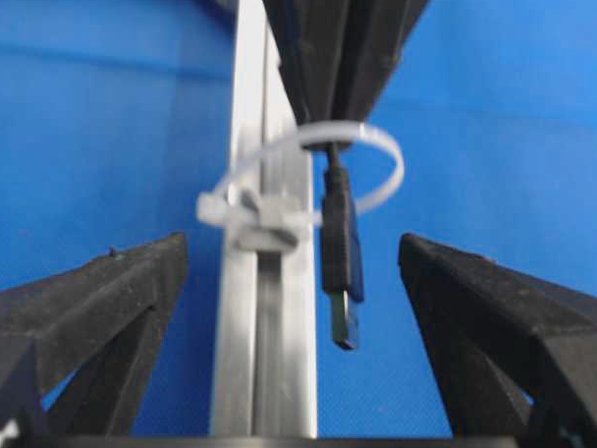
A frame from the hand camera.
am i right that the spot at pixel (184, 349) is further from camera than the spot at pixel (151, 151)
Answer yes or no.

no

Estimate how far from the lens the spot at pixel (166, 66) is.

26.0 centimeters

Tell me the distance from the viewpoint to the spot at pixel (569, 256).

25.3 centimeters

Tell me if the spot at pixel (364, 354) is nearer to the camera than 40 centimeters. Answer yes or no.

yes

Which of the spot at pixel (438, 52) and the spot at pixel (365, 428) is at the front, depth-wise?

the spot at pixel (365, 428)

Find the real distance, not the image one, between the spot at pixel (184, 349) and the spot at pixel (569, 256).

15.7 centimeters

